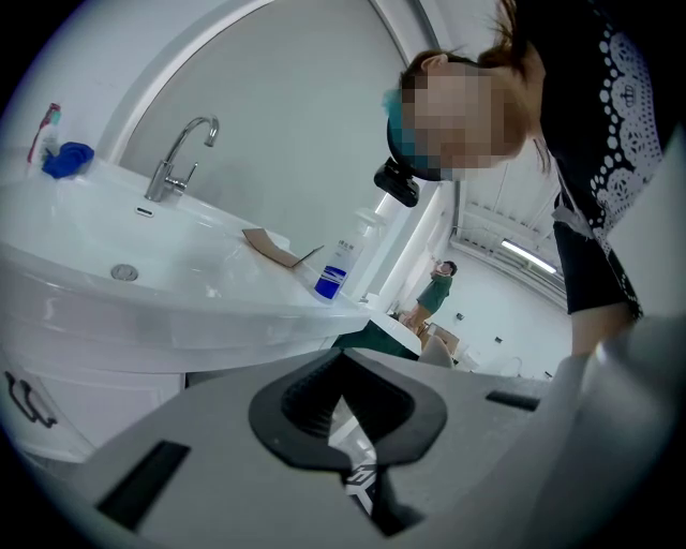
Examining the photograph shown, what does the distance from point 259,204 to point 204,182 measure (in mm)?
275

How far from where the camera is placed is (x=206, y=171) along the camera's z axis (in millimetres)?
457

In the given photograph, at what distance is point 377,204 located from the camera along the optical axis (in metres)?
1.38

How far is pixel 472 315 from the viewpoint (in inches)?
120.75

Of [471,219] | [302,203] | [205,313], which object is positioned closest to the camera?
[205,313]

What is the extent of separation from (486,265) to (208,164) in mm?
4748

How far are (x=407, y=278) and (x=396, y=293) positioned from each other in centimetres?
81.0

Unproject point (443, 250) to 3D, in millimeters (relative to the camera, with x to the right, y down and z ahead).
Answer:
(2424, -525, 3468)

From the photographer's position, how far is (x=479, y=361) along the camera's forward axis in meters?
2.51

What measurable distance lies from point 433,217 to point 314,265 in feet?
6.55

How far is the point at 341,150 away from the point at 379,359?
1.11 metres

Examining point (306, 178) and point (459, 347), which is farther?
point (459, 347)

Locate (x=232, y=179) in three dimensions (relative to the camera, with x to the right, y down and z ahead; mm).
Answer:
(-474, -399, 552)

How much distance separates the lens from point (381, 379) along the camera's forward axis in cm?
6.4

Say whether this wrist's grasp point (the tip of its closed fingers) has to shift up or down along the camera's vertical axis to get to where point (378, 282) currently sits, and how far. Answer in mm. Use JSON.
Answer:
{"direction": "down", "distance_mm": 90}

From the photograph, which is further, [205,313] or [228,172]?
[228,172]

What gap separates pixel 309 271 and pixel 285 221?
19.19 inches

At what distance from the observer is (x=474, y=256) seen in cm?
323.8

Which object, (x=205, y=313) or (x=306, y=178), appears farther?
(x=306, y=178)

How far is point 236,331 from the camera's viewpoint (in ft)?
0.47

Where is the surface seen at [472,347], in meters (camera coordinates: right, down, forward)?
(3.007, 1.762, 2.908)

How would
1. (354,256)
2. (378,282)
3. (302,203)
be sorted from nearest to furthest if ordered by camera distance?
(354,256) → (302,203) → (378,282)

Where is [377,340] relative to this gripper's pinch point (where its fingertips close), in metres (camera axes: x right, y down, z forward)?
(0.182, 0.314, 0.700)

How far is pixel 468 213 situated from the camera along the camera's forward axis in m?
2.48

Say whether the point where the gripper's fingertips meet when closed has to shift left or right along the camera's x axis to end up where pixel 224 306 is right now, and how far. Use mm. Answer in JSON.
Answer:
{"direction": "left", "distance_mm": 125}

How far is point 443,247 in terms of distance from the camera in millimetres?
3313

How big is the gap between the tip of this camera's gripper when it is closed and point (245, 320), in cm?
11.5
